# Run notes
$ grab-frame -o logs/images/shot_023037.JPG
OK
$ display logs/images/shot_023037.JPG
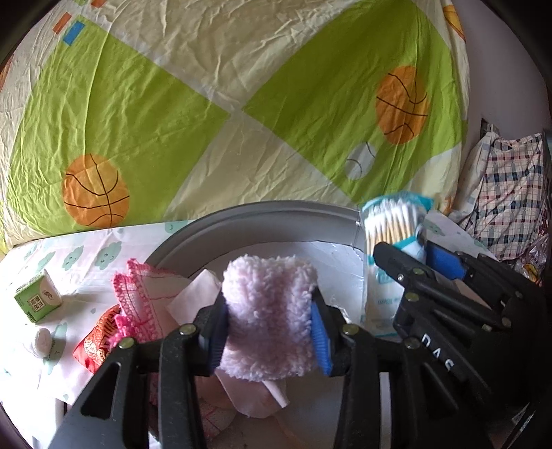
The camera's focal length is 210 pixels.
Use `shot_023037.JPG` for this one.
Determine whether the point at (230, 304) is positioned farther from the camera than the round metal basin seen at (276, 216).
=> No.
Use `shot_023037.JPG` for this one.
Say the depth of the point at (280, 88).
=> The point at (280, 88) sits about 24.0cm away.
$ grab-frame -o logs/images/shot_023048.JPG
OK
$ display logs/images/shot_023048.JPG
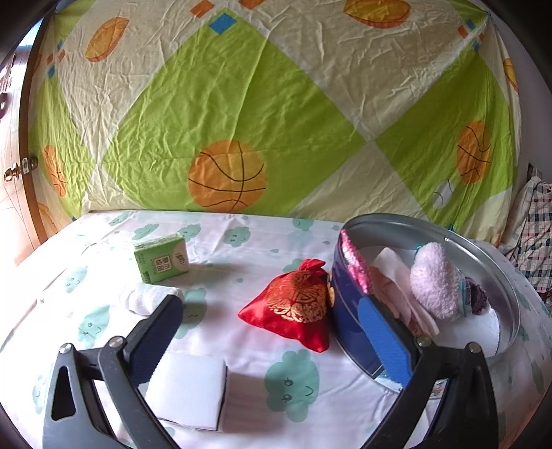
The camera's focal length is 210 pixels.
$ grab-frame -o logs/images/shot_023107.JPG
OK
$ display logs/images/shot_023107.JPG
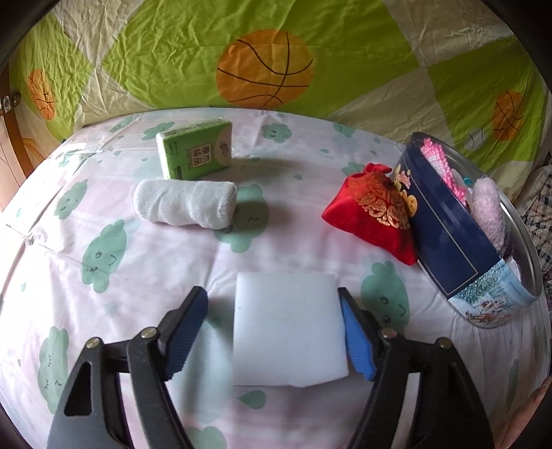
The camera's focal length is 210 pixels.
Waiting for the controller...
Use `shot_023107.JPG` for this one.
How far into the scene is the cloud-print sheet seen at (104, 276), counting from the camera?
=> About 11.9cm from the camera.
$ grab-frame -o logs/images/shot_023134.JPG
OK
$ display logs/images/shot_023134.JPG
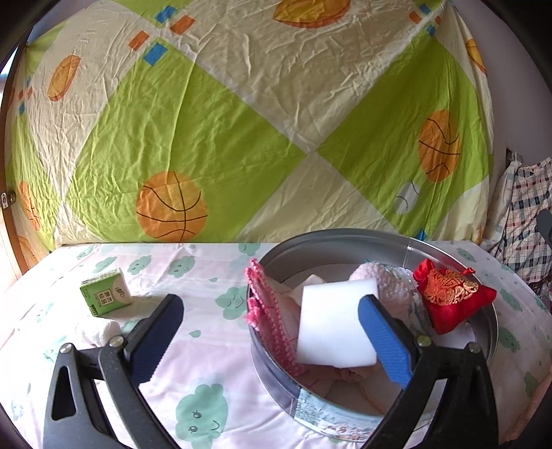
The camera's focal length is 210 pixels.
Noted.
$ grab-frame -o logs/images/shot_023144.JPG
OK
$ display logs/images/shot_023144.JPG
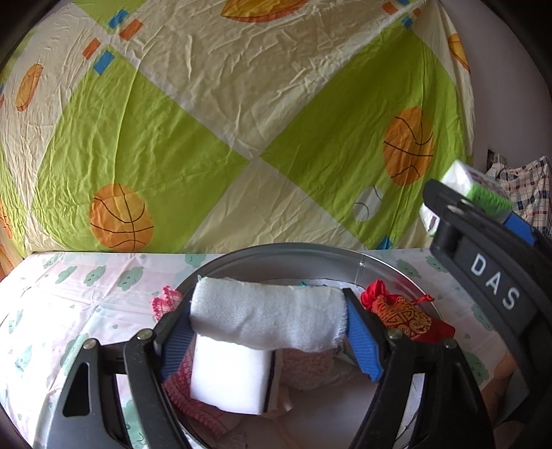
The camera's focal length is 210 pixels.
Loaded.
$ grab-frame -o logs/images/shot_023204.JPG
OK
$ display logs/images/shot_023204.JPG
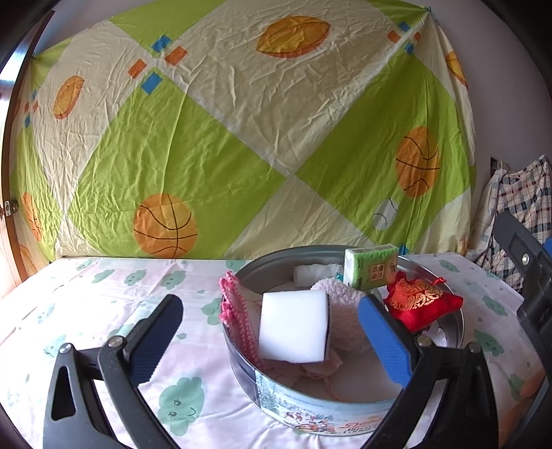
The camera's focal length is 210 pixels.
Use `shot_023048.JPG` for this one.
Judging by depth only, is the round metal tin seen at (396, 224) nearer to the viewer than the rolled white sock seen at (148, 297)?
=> No.
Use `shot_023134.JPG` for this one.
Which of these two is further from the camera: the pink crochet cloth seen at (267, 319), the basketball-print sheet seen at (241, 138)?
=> The farther one is the basketball-print sheet.
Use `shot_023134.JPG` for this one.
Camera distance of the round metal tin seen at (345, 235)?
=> 29.4cm.
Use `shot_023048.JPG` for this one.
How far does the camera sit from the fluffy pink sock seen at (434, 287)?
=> Maybe 14.5cm.
